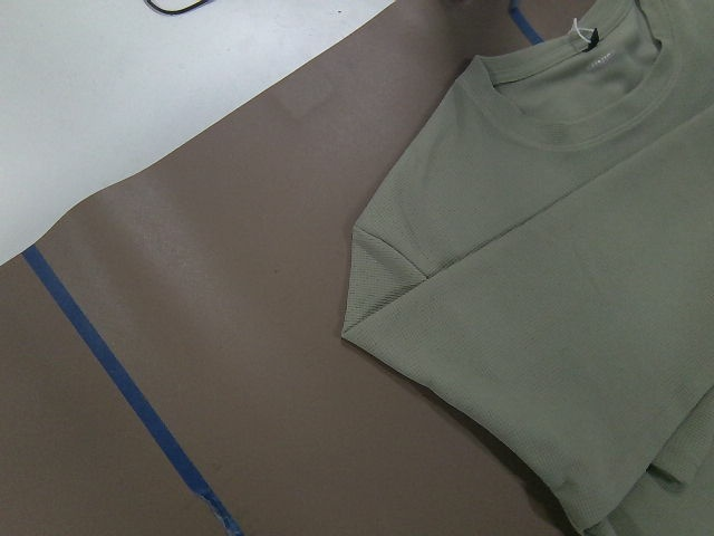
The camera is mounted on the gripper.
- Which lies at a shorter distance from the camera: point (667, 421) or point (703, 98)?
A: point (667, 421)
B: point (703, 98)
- A
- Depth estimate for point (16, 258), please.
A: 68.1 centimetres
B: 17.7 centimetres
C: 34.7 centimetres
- C
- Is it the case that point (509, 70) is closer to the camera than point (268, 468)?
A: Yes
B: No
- B
